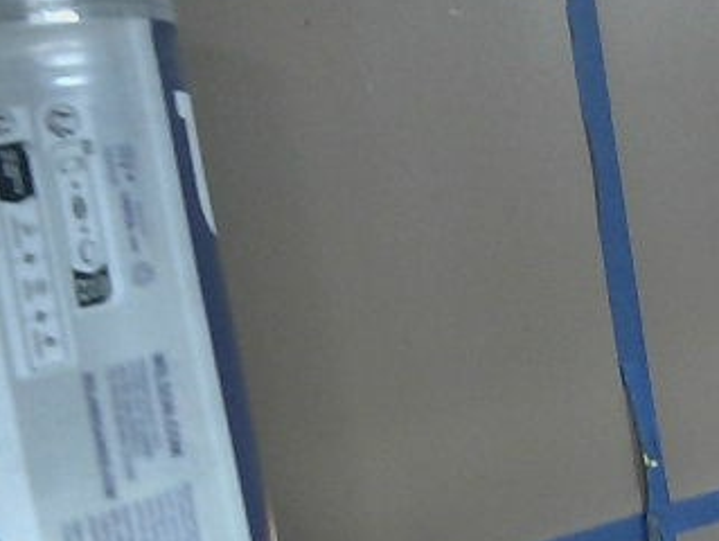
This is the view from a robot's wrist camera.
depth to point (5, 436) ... 17.8 centimetres
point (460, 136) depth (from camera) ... 28.5 centimetres
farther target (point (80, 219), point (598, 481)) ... Point (598, 481)
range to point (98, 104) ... 18.2 centimetres
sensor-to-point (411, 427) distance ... 28.5 centimetres
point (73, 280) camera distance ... 18.1 centimetres
